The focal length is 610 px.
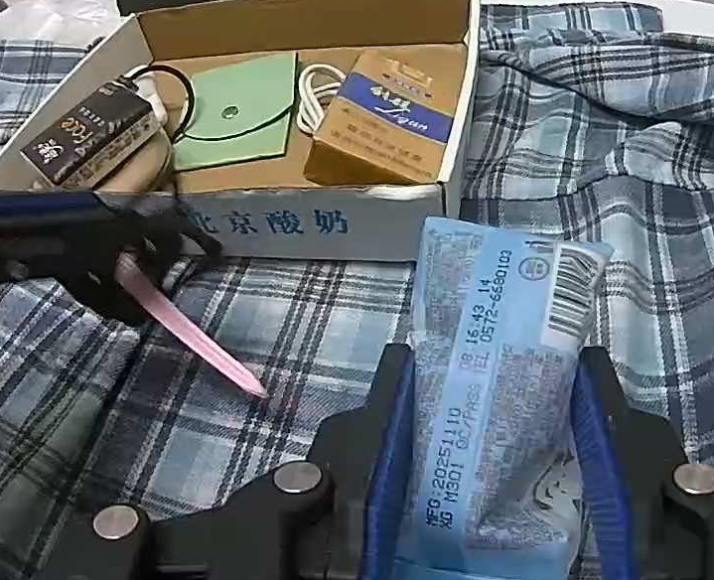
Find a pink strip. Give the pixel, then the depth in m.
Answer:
(191, 331), 0.199 m

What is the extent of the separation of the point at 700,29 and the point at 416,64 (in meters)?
0.20

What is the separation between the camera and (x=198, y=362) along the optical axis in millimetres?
221

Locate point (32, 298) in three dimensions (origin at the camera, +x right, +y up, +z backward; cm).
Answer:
(-15.6, -0.9, -26.3)

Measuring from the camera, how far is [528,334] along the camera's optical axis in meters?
0.10

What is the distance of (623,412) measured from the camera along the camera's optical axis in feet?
0.30

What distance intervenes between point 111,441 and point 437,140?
175 millimetres

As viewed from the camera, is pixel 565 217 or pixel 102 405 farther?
pixel 565 217

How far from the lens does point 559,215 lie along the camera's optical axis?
0.783ft

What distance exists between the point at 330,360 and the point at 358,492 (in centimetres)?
12.9

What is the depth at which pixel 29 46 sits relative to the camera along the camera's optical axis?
14.77 inches

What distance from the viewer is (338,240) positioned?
0.23m

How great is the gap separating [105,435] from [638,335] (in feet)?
0.62

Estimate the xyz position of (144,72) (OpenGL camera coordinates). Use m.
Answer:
(-0.127, 0.118, -0.322)

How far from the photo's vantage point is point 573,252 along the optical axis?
11.0 cm

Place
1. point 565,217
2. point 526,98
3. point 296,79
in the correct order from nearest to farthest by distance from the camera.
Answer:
point 565,217
point 526,98
point 296,79

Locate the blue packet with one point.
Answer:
[499, 387]

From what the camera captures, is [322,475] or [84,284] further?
[84,284]

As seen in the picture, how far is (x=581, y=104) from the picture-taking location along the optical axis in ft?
0.93
